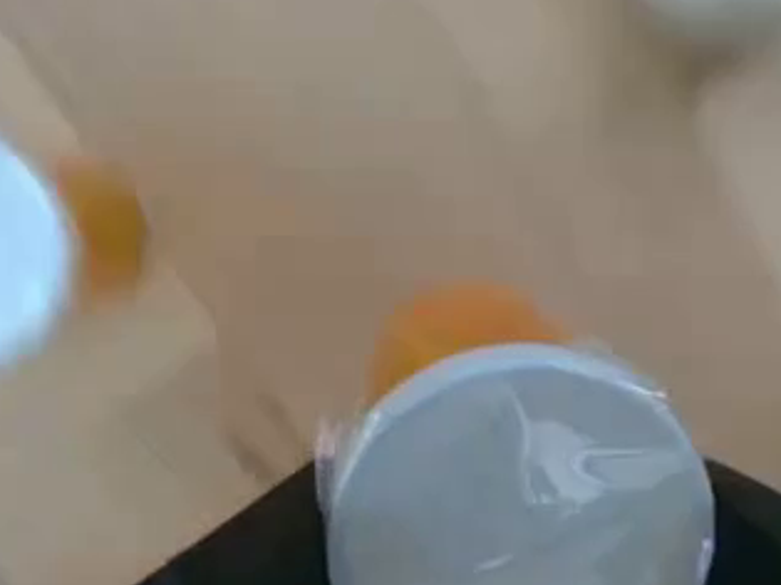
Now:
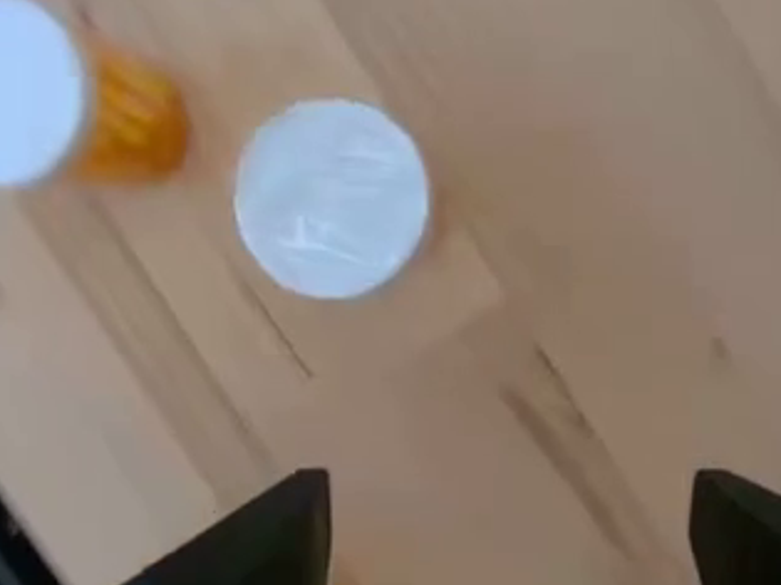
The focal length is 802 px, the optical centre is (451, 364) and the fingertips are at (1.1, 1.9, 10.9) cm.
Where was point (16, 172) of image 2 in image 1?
out of view
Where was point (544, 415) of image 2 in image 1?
[273, 463]
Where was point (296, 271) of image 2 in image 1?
out of view
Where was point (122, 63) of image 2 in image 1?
out of view
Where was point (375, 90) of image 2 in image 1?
[53, 106]
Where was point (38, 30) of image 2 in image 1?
out of view
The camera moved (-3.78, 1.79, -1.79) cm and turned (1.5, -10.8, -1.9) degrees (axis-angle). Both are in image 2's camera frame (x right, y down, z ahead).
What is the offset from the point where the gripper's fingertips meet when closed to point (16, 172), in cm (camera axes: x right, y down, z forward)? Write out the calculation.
Same point in image 1: out of view, so can't triangulate
Depth by eye: about 18.8 cm
Right of the camera = (x - centre x) * depth / focal length = (16 - 451) * 18.8 / 802 = -10.2 cm
Down from the camera = (y - centre y) * depth / focal length = (172 - 364) * 18.8 / 802 = -4.5 cm
From the fingertips = (right, down, depth) - fingertips = (-10.2, -4.5, 18.8) - (1.1, 1.9, 10.9) = (-11.3, -6.4, 7.9) cm
Between the fingers? no
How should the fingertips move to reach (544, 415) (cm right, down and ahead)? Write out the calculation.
Same point in image 1: (273, 463)
Lens distortion: small
Without the rotation = (273, 463) rotated by (-1.5, 10.8, 1.9) degrees = (423, 478)
Parallax in x = 423 - 544 = -121 px
Pixels from centre = 423 - 451 = -28 px
Depth = (focal length * move right - pixels from centre * move ahead) / parallax = (802 * (-3.78) - (-28) * (-1.79)) / (-121) = (-3031.56 - 50.12) / (-121) = -3081.68 / (-121) = 25.5 cm
Right of the camera = (x - centre x) * depth / focal length = (544 - 451) * 25.5 / 802 = 3.0 cm
Down from the camera = (y - centre y) * depth / focal length = (415 - 364) * 25.5 / 802 = 1.6 cm
From the fingertips = (right, down, depth) - fingertips = (3.0, 1.6, 25.5) - (1.1, 1.9, 10.9) = (1.9, -0.3, 14.6) cm
Between the fingers? no
